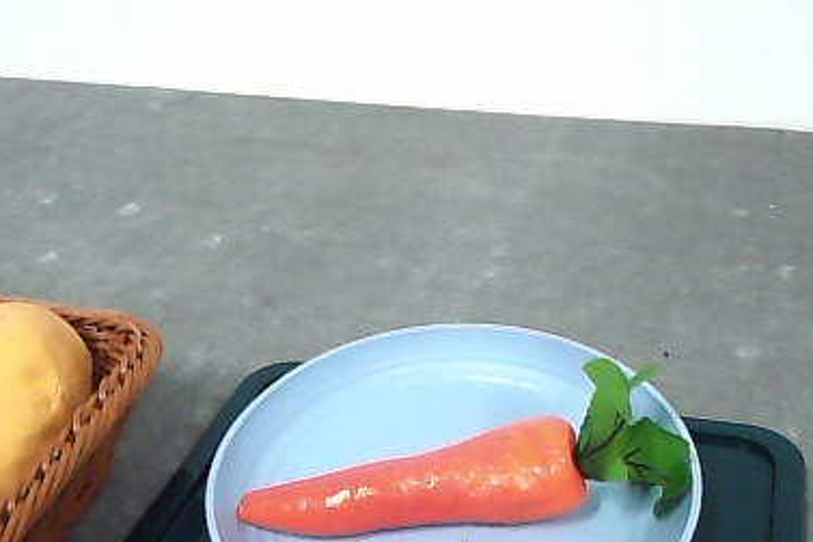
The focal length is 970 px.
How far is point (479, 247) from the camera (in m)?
0.592
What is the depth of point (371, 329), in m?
0.532
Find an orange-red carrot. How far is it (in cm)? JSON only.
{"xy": [514, 473], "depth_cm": 37.7}
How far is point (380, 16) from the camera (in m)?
0.731
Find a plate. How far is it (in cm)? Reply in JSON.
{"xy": [408, 389], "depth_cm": 45.6}
